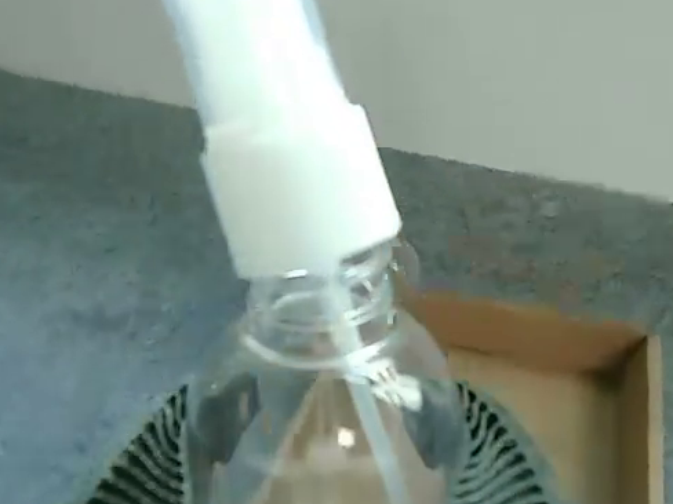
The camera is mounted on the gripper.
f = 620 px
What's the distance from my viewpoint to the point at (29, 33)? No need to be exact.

Along the camera's viewing axis, the point at (29, 33) is 55 cm out.

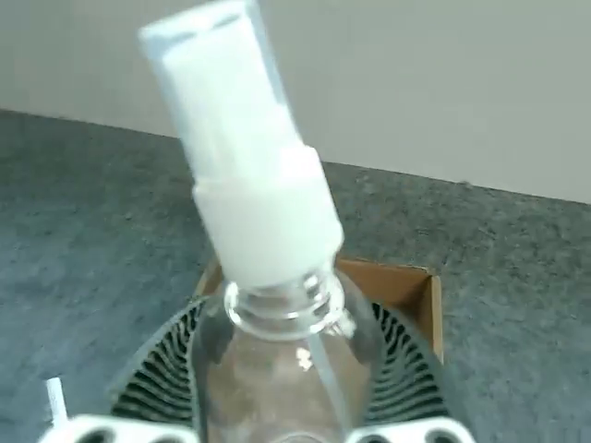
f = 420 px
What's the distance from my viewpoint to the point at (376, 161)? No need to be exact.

Along the camera's viewing axis, the point at (376, 161) is 41 cm out.

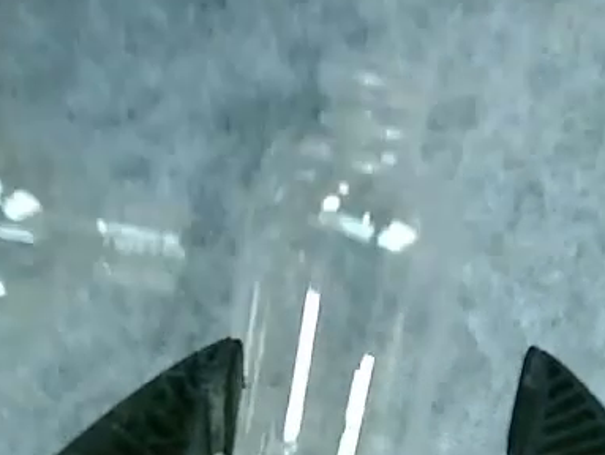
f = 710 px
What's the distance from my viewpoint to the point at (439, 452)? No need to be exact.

Along the camera's viewing axis, the point at (439, 452) is 17 cm out.

